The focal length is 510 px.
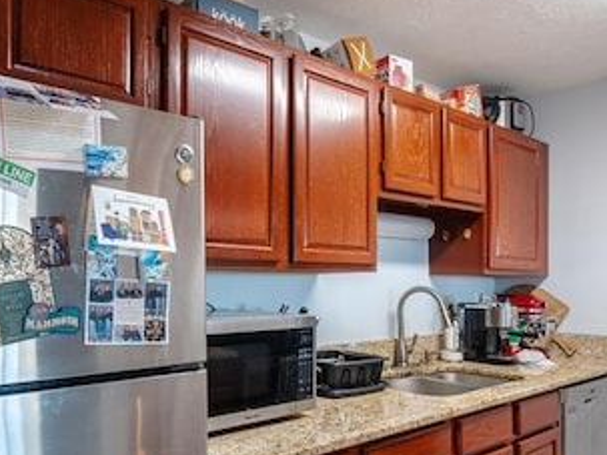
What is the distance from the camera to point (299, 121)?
1814mm

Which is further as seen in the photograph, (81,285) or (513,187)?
(513,187)

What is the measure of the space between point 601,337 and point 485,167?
3.96ft

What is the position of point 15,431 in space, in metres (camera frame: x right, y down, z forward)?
(-0.46, 0.33, 0.72)

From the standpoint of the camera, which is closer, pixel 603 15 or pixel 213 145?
pixel 213 145

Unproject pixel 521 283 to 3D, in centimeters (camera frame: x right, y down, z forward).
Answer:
(129, 37, 344)

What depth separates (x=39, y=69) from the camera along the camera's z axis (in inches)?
47.3

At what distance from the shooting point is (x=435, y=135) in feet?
8.13

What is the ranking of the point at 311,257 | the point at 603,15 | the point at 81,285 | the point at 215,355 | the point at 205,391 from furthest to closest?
the point at 603,15 → the point at 311,257 → the point at 215,355 → the point at 205,391 → the point at 81,285

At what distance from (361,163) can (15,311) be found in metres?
1.52

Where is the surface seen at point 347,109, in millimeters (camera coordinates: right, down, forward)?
(138, -434, 2032)

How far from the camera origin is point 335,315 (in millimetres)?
2396

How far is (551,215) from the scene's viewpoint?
3364 mm

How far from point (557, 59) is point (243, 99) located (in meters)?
1.95

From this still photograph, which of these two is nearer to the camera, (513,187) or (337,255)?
(337,255)

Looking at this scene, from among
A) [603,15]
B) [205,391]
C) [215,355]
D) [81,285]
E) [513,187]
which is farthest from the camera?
[513,187]

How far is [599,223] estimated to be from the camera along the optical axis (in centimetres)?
319

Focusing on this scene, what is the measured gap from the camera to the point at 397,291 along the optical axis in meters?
2.76

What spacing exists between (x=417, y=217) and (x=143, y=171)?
77.3 inches

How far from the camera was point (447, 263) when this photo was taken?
2964mm

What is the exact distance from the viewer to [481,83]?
323 cm

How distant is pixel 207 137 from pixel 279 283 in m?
0.82

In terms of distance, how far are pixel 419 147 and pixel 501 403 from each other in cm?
109
